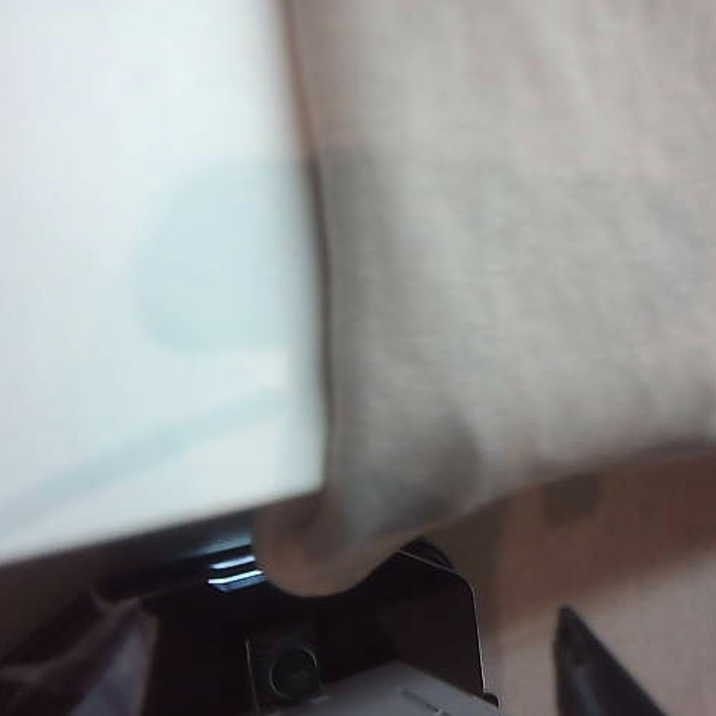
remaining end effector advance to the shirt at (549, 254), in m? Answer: Depth-wise, along the approach, the shirt at (549, 254) lies in front of the fingers by 0.048 metres.
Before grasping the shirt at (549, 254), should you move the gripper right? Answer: yes
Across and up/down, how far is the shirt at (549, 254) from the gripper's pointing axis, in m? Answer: The alignment correction needed for the shirt at (549, 254) in the gripper frame is 0.033 metres to the right and 0.038 metres up.
